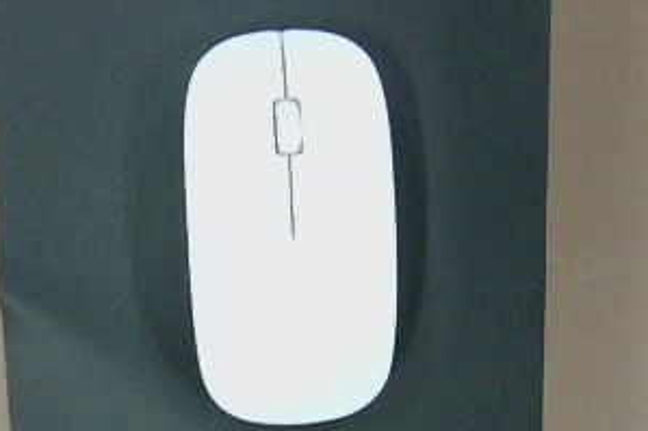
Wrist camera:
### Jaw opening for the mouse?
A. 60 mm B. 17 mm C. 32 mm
A.

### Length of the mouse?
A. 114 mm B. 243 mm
A.

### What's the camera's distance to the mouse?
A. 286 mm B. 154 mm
A.

